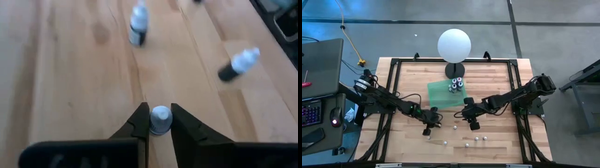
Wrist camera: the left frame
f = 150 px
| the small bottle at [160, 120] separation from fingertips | 2.2 cm |
